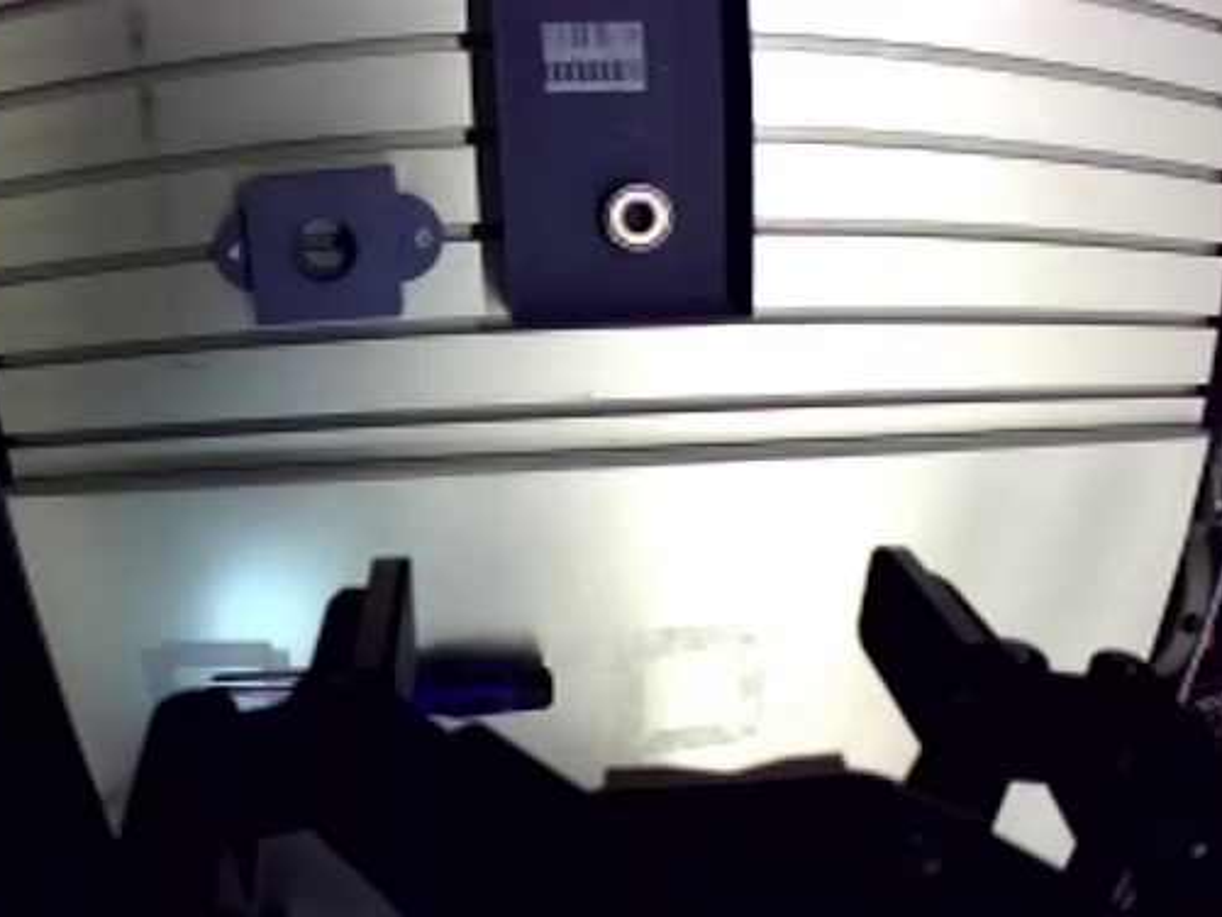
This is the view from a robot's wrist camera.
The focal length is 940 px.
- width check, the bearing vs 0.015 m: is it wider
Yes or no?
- yes
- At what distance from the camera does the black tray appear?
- Approximately 0.47 m.
